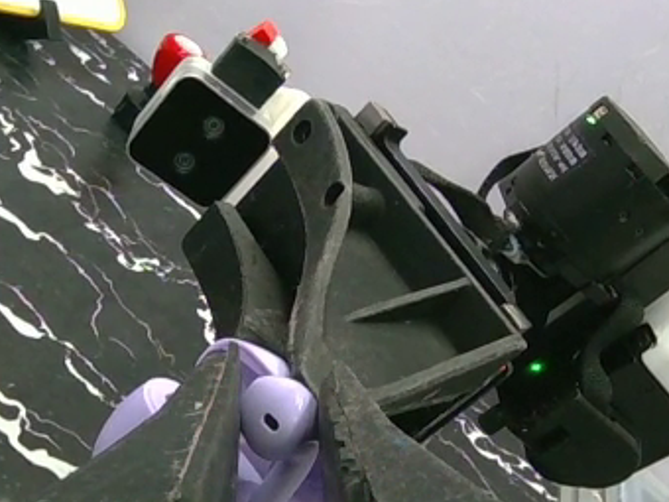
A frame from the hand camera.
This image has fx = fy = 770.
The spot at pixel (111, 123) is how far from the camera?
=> approximately 56.3 centimeters
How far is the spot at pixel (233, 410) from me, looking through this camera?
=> approximately 12.9 centimeters
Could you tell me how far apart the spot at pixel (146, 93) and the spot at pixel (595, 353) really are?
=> approximately 38.6 centimeters
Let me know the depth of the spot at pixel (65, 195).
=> approximately 46.2 centimeters
